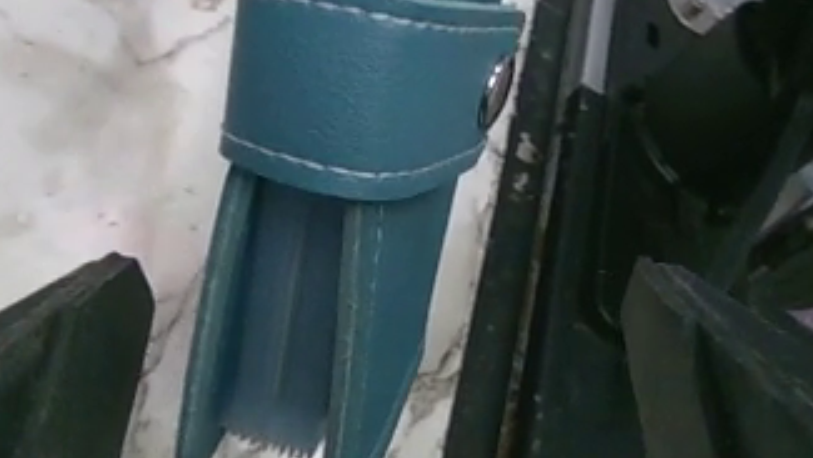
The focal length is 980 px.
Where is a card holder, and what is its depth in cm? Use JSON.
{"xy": [363, 83], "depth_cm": 9.9}
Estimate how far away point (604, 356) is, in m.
0.321
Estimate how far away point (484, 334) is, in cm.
30.2
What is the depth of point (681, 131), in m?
0.358
